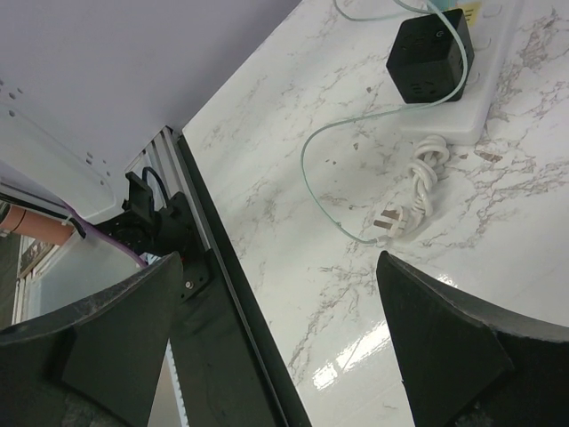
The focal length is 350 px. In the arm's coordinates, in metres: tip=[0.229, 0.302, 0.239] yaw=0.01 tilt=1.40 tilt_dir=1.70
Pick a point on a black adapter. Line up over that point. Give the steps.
Black adapter: pixel (425, 64)
Where the gripper would land: (416, 336)
Offset right in the picture ≈ 0.073 m
Offset up in the picture ≈ 0.216 m
Picture right, in the arm's axes = (cos(yaw), sin(yaw)) = (cos(0.01), sin(0.01)) = (1.000, 0.010)
Picture up, in the arm's axes = (-sin(yaw), cos(yaw)) = (-0.010, 1.000)
Move = offset right · picture right + offset up · picture up = 0.073 · (1.000, 0.010) + 0.216 · (-0.010, 1.000) = (0.071, 0.217) m
New position = tip + move = (0.229, 0.302) + (0.071, 0.217) = (0.300, 0.519) m
Length of the move = √(0.071² + 0.217²) = 0.228 m
Lined up already (within 0.02 m)? 0.228 ≥ 0.02, so no
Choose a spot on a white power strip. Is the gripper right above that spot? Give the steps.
White power strip: pixel (459, 120)
Where the gripper would land: (416, 336)
Offset right in the picture ≈ 0.086 m
Offset up in the picture ≈ 0.189 m
Picture right, in the arm's axes = (cos(yaw), sin(yaw)) = (cos(0.01), sin(0.01)) = (1.000, 0.010)
Picture up, in the arm's axes = (-sin(yaw), cos(yaw)) = (-0.010, 1.000)
Move = offset right · picture right + offset up · picture up = 0.086 · (1.000, 0.010) + 0.189 · (-0.010, 1.000) = (0.084, 0.190) m
New position = tip + move = (0.229, 0.302) + (0.084, 0.190) = (0.313, 0.492) m
Length of the move = √(0.084² + 0.190²) = 0.208 m
Lined up (within 0.02 m)? 0.208 ≥ 0.02, so no
